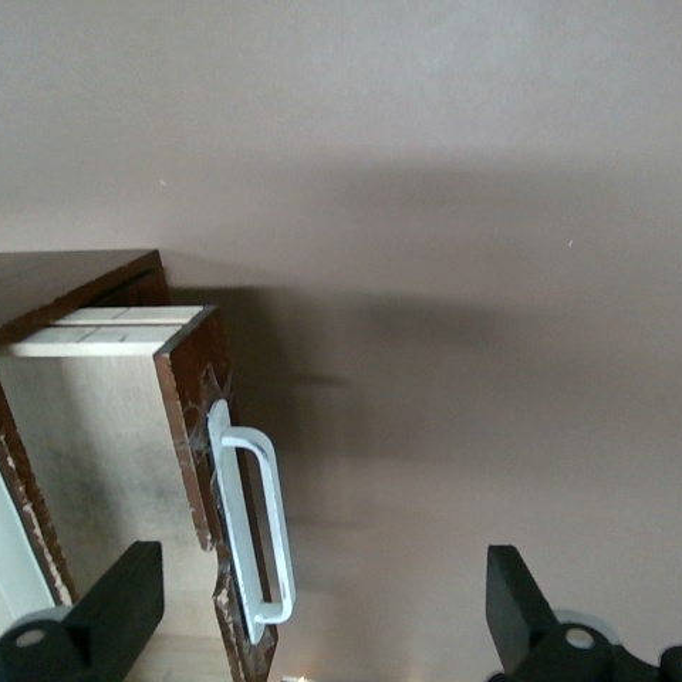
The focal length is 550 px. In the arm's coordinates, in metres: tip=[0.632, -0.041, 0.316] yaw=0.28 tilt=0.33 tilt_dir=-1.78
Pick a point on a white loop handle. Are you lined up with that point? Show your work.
White loop handle: at (253, 530)
Going straight down, the gripper lands at: (405, 241)
Gap right in the image ≈ -0.102 m
Gap up in the image ≈ -0.194 m
Image right, in the arm's axes = (cos(yaw), sin(yaw)) = (cos(0.28), sin(0.28)) = (0.961, 0.276)
Image up, in the arm's axes = (-sin(yaw), cos(yaw)) = (-0.276, 0.961)
Move = gap right × image right + gap up × image up = -0.102 × (0.961, 0.276) + (-0.194) × (-0.276, 0.961) = (-0.044, -0.215) m
Target = tip + move = (0.632, -0.041) + (-0.044, -0.215) = (0.588, -0.256) m
Distance to move = √((-0.044)² + (-0.215)²) = 0.219 m
Lined up (within 0.02 m)? 0.219 ≥ 0.02, so no
